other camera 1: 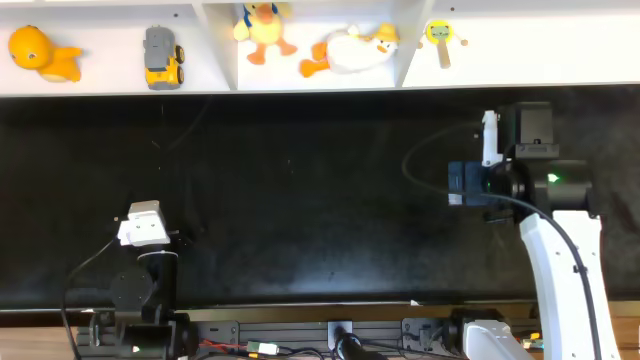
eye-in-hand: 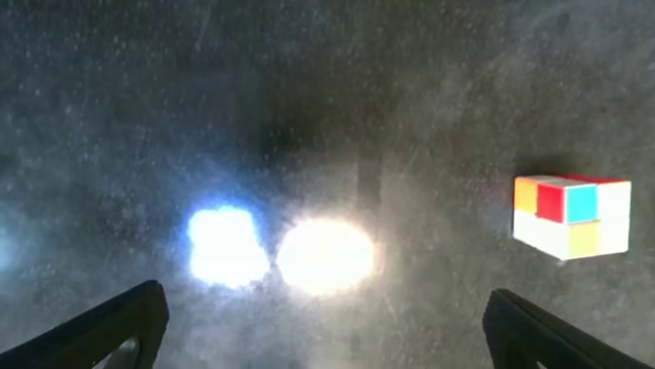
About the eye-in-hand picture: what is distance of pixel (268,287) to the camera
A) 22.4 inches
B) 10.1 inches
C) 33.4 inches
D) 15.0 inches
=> B
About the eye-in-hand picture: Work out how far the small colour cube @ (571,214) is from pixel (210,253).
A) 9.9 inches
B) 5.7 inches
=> A
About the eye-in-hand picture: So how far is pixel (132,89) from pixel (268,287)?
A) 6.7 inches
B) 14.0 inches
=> A
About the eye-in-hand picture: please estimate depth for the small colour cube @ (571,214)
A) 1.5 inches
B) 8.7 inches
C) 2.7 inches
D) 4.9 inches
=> B
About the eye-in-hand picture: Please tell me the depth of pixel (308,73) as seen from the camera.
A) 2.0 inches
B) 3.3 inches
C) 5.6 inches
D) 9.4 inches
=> D
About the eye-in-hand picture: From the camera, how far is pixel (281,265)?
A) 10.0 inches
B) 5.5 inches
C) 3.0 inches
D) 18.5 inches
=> A
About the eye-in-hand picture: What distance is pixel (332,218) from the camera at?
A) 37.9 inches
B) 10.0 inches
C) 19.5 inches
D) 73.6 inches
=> B
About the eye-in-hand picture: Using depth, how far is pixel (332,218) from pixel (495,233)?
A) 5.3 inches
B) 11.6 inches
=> A
